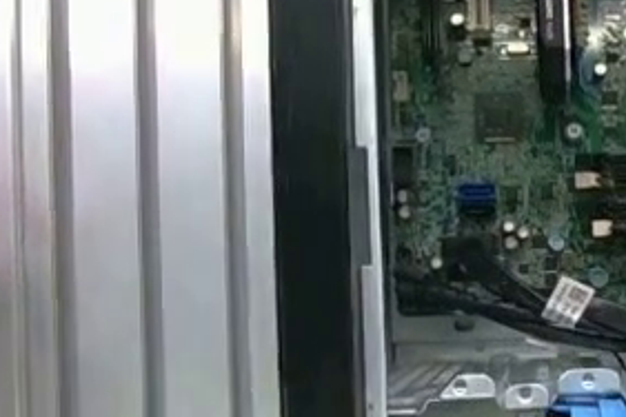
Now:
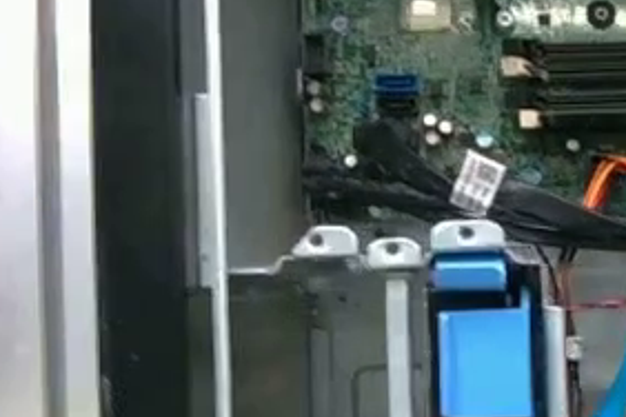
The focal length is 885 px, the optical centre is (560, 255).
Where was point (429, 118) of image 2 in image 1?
[508, 225]
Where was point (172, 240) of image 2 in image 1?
[345, 394]
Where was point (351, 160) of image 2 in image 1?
[437, 263]
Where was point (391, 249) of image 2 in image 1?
[524, 393]
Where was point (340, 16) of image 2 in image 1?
[423, 128]
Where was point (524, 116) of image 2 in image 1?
[597, 226]
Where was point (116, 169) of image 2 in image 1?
[298, 334]
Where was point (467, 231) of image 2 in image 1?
[589, 377]
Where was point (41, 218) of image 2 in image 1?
[143, 308]
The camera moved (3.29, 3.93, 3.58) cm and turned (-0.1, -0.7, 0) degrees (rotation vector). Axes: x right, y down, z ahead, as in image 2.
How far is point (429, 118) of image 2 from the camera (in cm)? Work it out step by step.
Same point in image 1: (508, 225)
Lens distortion: small
Without the rotation = (508, 225) rotated by (0.1, 0.7, 0) degrees = (519, 223)
Disparity in y = 223 − 118 = 105 px
Pixels from centre = 223 − 255 = -32 px
Depth = (focal length × move down − pixels from centre × move ahead) ÷ disparity = (885 × 3.93 − (-32) × 3.58) ÷ 105 = (3478.05 − (-114.56)) ÷ 105 = 3592.61 ÷ 105 = 34.2 cm
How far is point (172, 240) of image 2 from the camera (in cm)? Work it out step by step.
Same point in image 1: (345, 394)
Lens distortion: small
Without the rotation = (345, 394) rotated by (0.1, 0.7, 0) degrees = (356, 392)
Disparity in x = 356 − 172 = 184 px
Pixels from centre = 356 − 560 = -204 px
Depth = (focal length × move right − pixels from centre × move ahead) ÷ disparity = (885 × 3.29 − (-204) × 3.58) ÷ 184 = (2911.65 − (-730.32)) ÷ 184 = 3641.97 ÷ 184 = 19.8 cm
